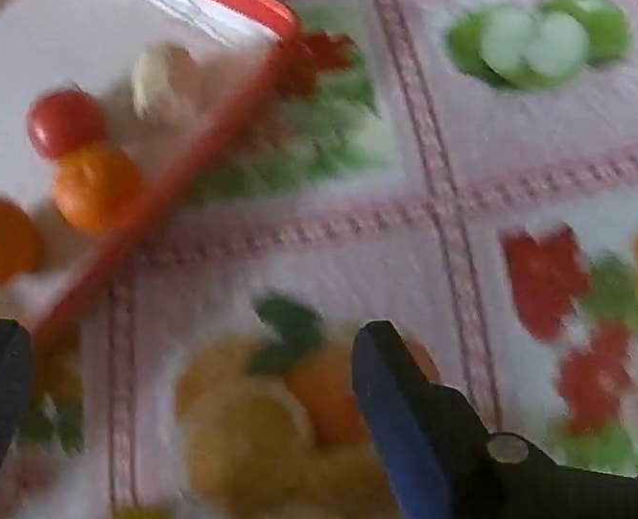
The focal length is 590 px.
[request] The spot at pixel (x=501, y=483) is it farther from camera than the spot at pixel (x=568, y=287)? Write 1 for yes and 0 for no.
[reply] 0
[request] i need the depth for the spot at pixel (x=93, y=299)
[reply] about 21.0 cm
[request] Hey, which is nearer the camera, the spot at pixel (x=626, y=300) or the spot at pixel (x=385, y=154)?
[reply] the spot at pixel (x=626, y=300)
